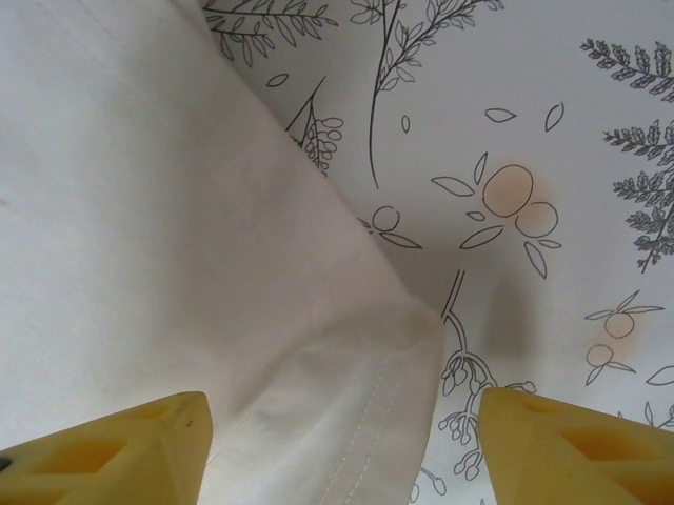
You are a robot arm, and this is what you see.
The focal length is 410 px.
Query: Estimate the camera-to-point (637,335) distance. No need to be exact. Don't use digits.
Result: four inches
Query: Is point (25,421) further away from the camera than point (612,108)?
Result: yes
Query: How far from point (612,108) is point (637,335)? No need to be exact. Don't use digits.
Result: two inches
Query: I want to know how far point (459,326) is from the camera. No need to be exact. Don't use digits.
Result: four inches
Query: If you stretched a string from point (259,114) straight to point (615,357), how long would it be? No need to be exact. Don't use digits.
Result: four inches
